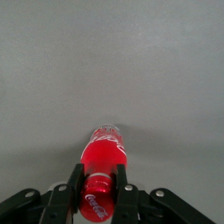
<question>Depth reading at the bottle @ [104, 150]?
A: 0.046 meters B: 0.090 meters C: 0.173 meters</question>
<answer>C</answer>
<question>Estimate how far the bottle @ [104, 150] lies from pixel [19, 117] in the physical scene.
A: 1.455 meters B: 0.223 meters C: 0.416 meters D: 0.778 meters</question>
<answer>B</answer>
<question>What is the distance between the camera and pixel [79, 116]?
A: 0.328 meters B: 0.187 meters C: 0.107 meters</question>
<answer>A</answer>
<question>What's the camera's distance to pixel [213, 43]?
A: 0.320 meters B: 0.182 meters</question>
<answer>A</answer>
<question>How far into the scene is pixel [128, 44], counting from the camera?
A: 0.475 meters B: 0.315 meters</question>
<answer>B</answer>
